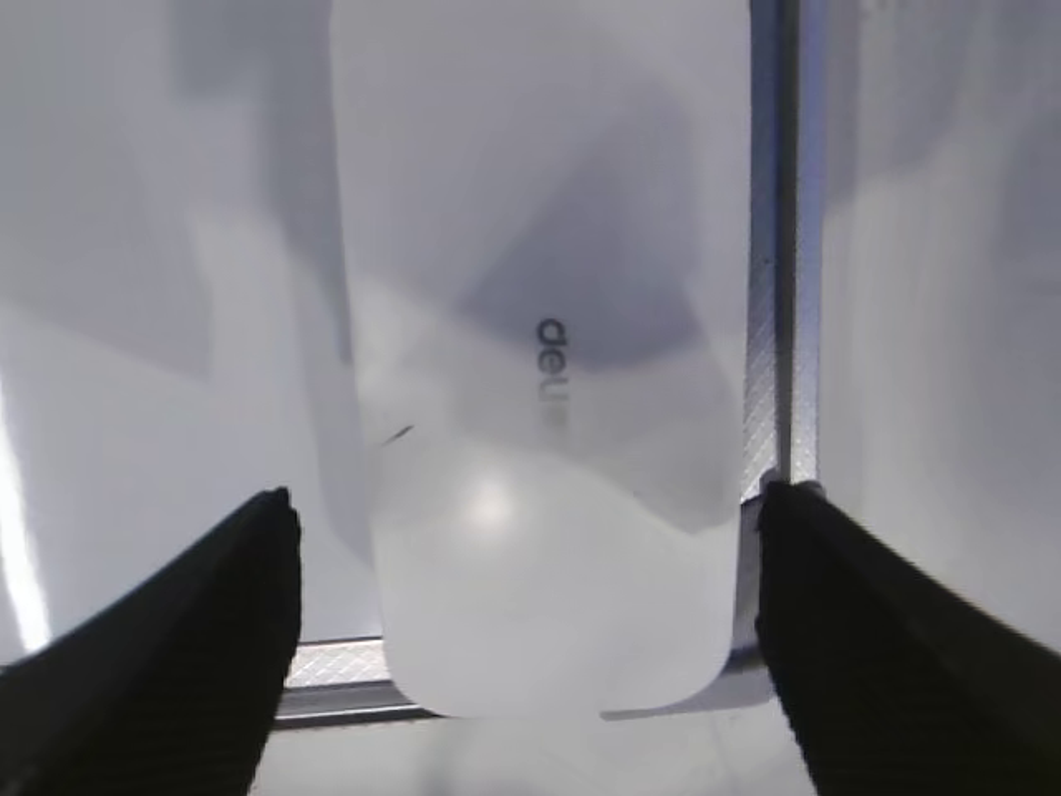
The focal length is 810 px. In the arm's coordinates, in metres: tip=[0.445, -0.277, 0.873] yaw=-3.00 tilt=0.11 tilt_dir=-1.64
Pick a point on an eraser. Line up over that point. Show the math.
Eraser: at (541, 330)
Going straight down, the gripper lands at: (523, 501)
Error right in the image ~ 0.002 m
Error up in the image ~ 0.028 m
Image right, in the arm's axes = (cos(yaw), sin(yaw)) = (cos(-3.00), sin(-3.00)) = (-0.990, -0.141)
Image up, in the arm's axes = (-sin(yaw), cos(yaw)) = (0.141, -0.990)
Move = error right * image right + error up * image up = 0.002 * (-0.990, -0.141) + 0.028 * (0.141, -0.990) = (0.002, -0.028) m
Target = tip + move = (0.445, -0.277) + (0.002, -0.028) = (0.447, -0.305) m
Length of the move = sqrt(0.002**2 + (-0.028)**2) = 0.028 m
Lined up before moving (within 0.02 m)? 0.028 >= 0.02, so no
